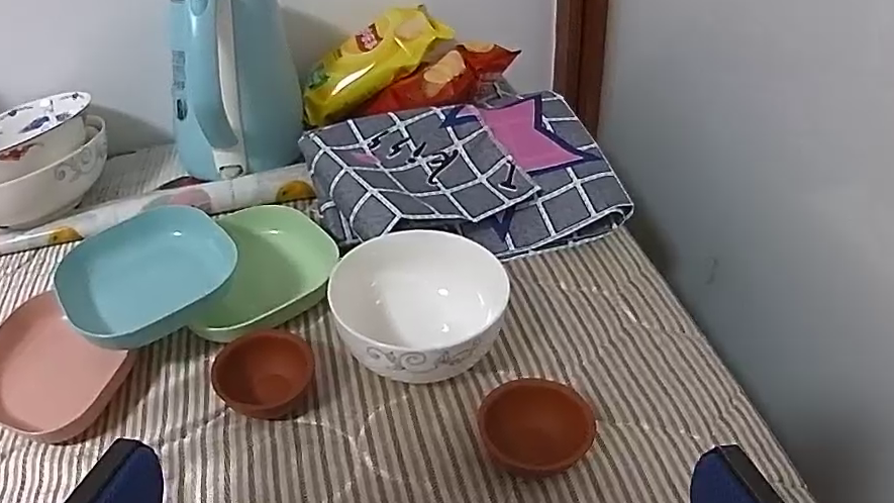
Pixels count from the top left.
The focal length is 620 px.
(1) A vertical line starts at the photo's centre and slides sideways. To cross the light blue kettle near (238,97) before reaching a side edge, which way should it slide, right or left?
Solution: left
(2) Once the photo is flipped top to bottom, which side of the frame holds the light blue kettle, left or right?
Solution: left
